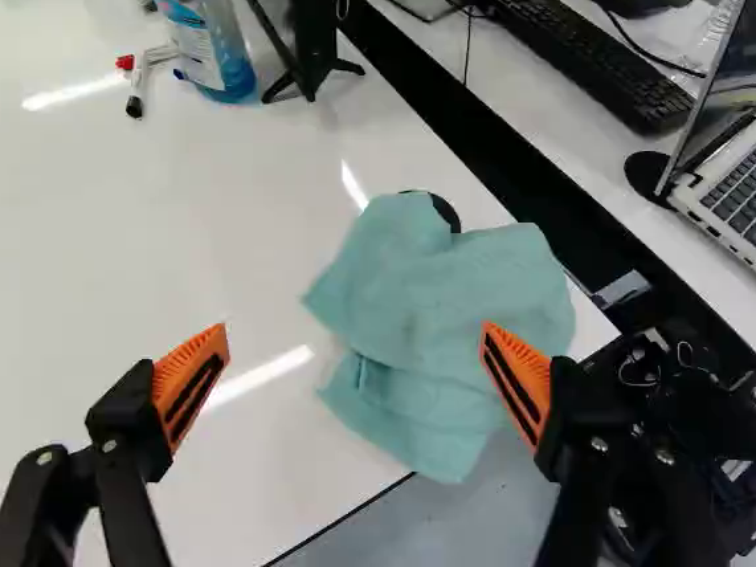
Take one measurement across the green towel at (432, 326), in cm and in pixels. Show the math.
Actual size ≈ 20.6 cm
Edges: (360, 432), (500, 228)
Apparent size = √((500 - 360)² + (432 - 228)²) = 247 px
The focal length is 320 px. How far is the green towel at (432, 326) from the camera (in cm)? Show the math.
Depth = focal length × actual size / apparent size = 320 × 20.6 / 247 = 26.7 cm
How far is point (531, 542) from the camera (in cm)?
76.3
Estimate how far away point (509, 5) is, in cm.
48.5
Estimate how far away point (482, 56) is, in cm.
47.4
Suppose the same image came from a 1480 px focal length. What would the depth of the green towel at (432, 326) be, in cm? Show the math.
Depth = focal length × actual size / apparent size = 1480 × 20.6 / 247 = 123.4 cm
